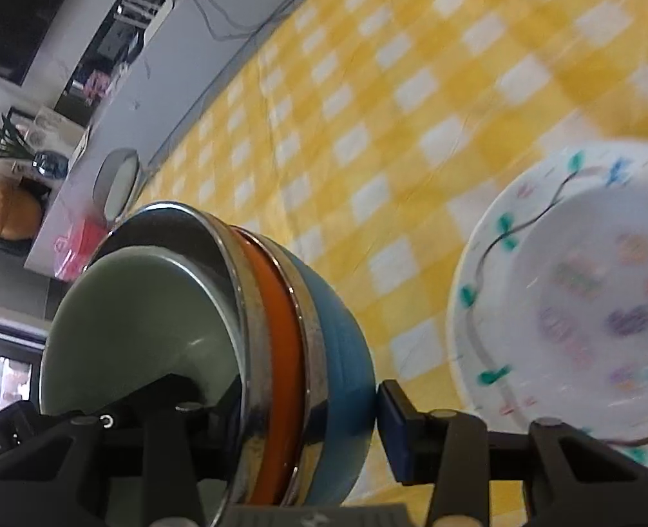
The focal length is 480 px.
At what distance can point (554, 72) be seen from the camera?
237mm

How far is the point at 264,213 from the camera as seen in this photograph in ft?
1.340

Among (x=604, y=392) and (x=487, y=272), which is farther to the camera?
(x=487, y=272)

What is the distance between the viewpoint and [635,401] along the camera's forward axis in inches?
6.26

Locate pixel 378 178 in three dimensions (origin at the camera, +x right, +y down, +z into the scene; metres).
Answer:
(0.036, -0.057, 0.318)

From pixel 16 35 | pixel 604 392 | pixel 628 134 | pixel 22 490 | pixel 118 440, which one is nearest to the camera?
pixel 22 490

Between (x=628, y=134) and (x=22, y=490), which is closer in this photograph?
(x=22, y=490)

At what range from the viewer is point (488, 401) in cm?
20.2

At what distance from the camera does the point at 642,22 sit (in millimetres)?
199

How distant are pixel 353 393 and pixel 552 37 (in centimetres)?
24.4

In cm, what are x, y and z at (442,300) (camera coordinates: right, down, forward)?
(6.4, 2.0, 25.3)

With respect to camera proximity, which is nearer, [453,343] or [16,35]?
[453,343]

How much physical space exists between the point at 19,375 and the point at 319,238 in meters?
3.365

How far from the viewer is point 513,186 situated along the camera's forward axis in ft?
0.763

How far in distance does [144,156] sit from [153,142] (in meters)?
0.090

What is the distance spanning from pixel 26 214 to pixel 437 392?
102.67 inches

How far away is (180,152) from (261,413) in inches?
22.42

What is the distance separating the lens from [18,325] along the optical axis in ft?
8.008

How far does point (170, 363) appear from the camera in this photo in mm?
177

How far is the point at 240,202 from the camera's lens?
44.5 cm

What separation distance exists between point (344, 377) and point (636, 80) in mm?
213

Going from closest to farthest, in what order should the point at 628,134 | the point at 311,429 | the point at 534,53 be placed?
the point at 311,429
the point at 628,134
the point at 534,53

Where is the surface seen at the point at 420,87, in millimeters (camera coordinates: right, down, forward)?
(67, -122, 315)
